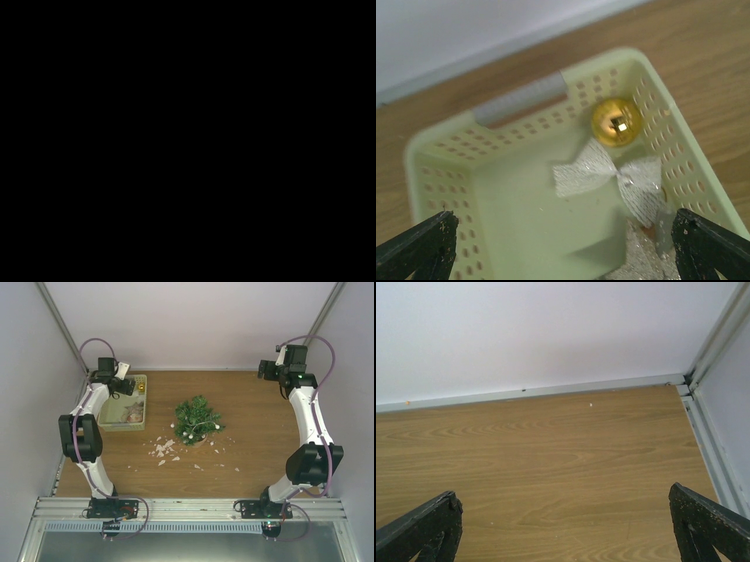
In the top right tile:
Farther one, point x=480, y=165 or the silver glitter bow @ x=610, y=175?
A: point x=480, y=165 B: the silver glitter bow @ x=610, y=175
A
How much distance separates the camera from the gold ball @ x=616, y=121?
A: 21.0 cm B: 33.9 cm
A
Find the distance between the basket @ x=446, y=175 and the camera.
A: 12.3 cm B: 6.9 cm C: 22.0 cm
C
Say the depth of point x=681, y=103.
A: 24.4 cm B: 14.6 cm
A
